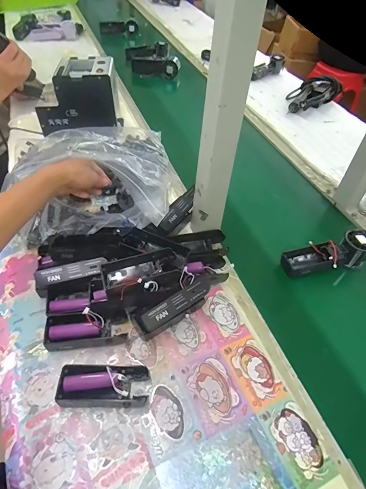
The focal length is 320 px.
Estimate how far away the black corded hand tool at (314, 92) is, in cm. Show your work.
Edges: (285, 99), (341, 85)
Physical size across the line of sight ≈ 18.0 cm
Size in the image = sqrt((341 - 285)^2 + (99 - 85)^2) = 58 px
Distance = focal length * physical size / size in the image = 320 * 18.0 / 58 = 99.3 cm
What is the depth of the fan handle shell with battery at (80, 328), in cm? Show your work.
Edges: (44, 331), (127, 323)
Physical size across the line of sight ≈ 11.7 cm
Size in the image = sqrt((127 - 44)^2 + (331 - 323)^2) = 83 px
Distance = focal length * physical size / size in the image = 320 * 11.7 / 83 = 45.1 cm
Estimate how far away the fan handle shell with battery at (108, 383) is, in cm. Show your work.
Edges: (55, 394), (148, 395)
Physical size across the line of sight ≈ 11.6 cm
Size in the image = sqrt((148 - 55)^2 + (395 - 394)^2) = 93 px
Distance = focal length * physical size / size in the image = 320 * 11.6 / 93 = 39.9 cm
